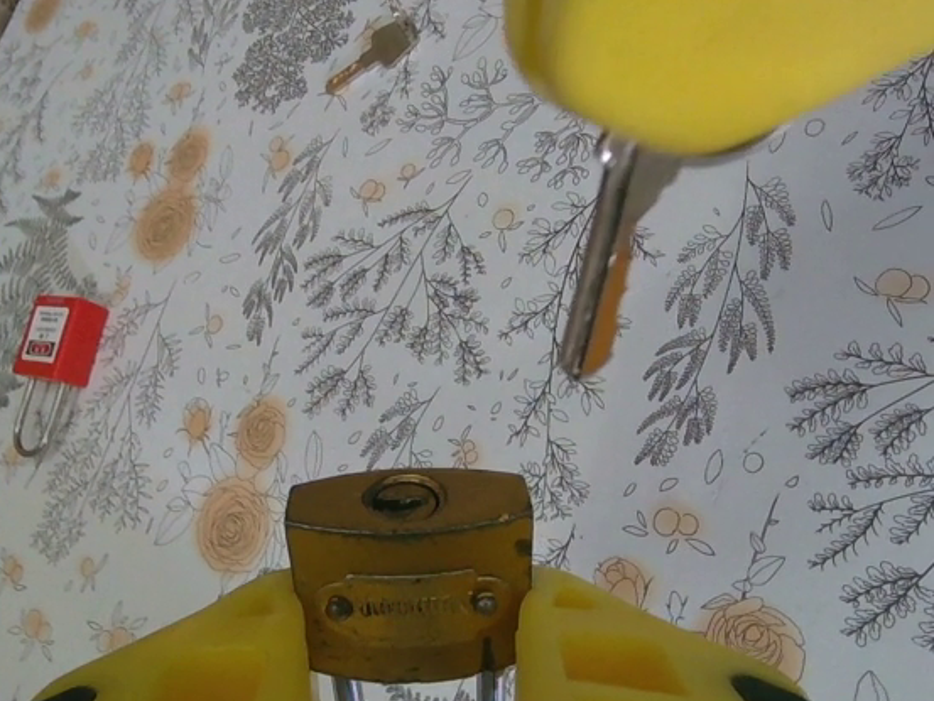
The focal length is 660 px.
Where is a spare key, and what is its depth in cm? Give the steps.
Location: (374, 51)
Opposite edges: (341, 90), (412, 20)
Size in pixels = sqrt((412 - 341)**2 + (90 - 20)**2) = 100 px
True size ~ 4.8 cm
Depth = focal length * true size / size in pixels = 660 * 4.8 / 100 = 31.7 cm
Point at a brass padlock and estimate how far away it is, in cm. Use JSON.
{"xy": [409, 580], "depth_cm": 7.8}
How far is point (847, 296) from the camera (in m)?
0.205
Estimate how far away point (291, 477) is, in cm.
27.9
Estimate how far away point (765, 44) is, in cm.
3.9
